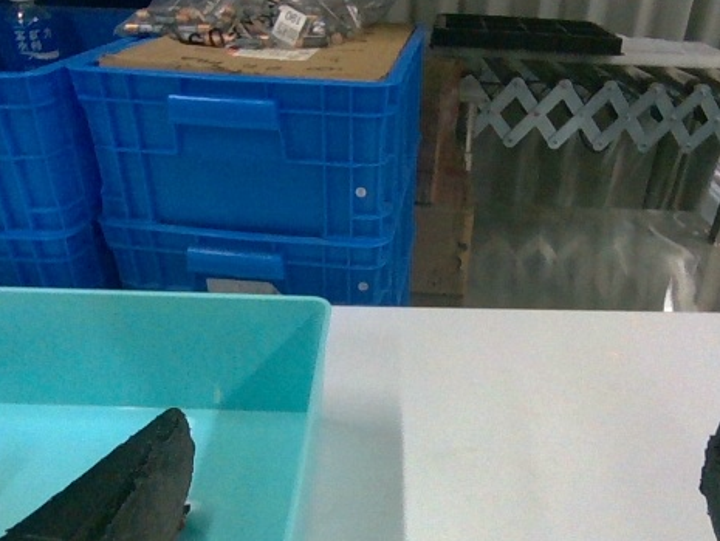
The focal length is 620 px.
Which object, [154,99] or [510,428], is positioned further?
[154,99]

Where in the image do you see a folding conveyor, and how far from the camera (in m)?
(612, 109), 1.499 m

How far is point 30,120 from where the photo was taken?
594 mm

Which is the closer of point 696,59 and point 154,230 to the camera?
point 154,230

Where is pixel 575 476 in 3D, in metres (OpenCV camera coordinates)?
(0.151, 0.146, 0.426)

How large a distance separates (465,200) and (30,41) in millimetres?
695

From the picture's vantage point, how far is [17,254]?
2.159 feet

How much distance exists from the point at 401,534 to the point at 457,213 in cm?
75.5

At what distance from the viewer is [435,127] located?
100.7cm

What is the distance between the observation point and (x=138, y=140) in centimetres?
62.9

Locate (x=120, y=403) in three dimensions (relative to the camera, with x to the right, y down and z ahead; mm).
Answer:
(-181, 101, 473)

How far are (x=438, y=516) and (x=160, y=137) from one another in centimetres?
44.4

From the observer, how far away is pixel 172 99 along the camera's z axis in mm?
587

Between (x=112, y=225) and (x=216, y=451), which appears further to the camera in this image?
(x=112, y=225)

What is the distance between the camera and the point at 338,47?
800 millimetres

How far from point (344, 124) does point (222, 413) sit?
11.31 inches

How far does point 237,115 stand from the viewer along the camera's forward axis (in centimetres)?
58.5

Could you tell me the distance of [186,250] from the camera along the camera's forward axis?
672 mm
